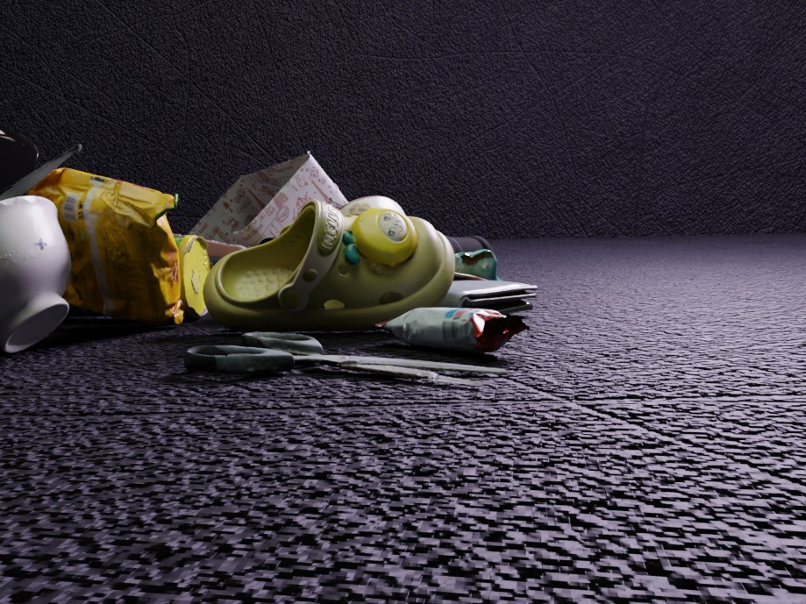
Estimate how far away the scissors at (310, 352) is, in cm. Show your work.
Opposite edges: (184, 356), (505, 370)
Actual size parallel to the image plane ≈ 17.5 cm
Size in pixels = √((505 − 184)² + (370 − 356)²) = 321 px
Focal length ≈ 800 px
Distance = focal length × actual size / size in pixels = 800 × 17.5 / 321 = 43.6 cm
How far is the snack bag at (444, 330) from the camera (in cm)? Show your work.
Opposite edges: (381, 324), (520, 332)
Actual size parallel to the image plane ≈ 8.5 cm
Size in pixels = √((520 − 381)² + (332 − 324)²) = 139 px
Distance = focal length × actual size / size in pixels = 800 × 8.5 / 139 = 48.9 cm
